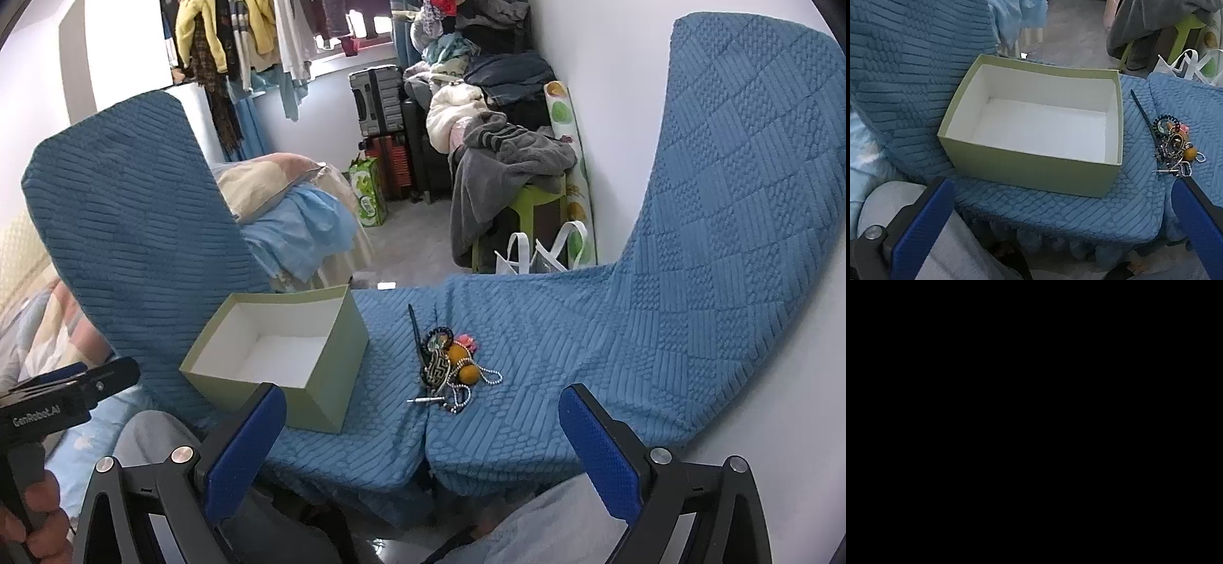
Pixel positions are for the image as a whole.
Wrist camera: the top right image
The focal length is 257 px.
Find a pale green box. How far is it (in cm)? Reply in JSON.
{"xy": [1023, 165], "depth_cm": 32.2}
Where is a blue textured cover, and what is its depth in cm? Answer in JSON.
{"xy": [1074, 209], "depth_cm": 36.1}
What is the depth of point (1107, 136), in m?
0.431
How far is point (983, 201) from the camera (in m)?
0.353
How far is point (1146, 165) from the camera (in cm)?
41.9
